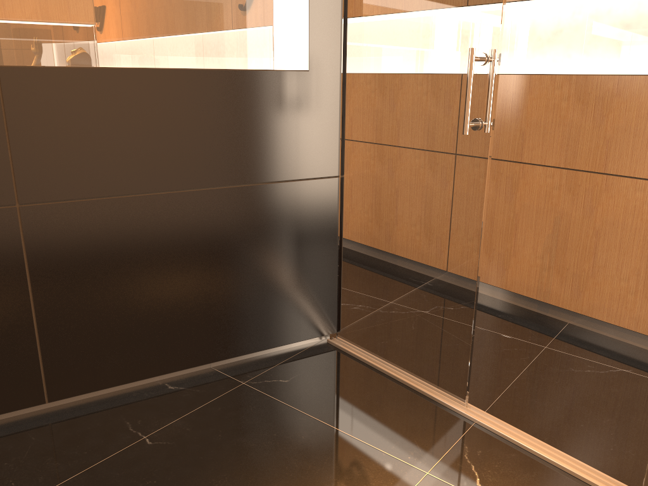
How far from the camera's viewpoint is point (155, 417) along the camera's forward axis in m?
2.43

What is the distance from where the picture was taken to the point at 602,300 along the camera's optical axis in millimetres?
3180

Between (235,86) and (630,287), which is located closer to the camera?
(235,86)

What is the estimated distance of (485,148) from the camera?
2190 millimetres

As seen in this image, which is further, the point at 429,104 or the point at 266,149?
the point at 266,149

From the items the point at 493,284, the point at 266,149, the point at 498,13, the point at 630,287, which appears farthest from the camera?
the point at 493,284

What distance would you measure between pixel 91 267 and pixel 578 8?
2.78m

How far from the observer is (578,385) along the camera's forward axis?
2.72 m

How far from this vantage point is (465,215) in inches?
91.3

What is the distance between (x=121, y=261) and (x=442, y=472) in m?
1.58

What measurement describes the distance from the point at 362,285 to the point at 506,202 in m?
1.25

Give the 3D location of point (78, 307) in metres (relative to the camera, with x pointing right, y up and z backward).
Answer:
(-1.05, -0.27, -2.40)

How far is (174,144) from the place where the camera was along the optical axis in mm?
2425

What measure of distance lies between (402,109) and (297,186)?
0.64 meters

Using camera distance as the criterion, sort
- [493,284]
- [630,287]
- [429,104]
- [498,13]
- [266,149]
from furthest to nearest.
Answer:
[493,284] → [630,287] → [266,149] → [429,104] → [498,13]

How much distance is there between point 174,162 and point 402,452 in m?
1.54

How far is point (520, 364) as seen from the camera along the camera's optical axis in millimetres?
2914

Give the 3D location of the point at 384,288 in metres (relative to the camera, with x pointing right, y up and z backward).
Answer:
(0.30, -0.23, -2.77)

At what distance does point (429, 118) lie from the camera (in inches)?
93.3

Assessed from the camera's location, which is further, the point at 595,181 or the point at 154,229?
the point at 595,181

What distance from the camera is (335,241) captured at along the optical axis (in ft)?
9.76

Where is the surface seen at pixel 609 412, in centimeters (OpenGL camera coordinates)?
(127, -76, -251)

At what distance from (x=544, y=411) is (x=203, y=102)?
2035 millimetres
